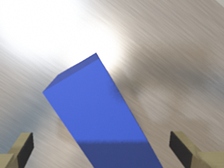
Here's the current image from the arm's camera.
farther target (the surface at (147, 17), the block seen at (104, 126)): the surface at (147, 17)
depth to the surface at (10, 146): 20 centimetres
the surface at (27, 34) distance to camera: 18 centimetres
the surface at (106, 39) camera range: 19 centimetres
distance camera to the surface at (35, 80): 19 centimetres
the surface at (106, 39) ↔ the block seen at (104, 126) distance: 9 centimetres
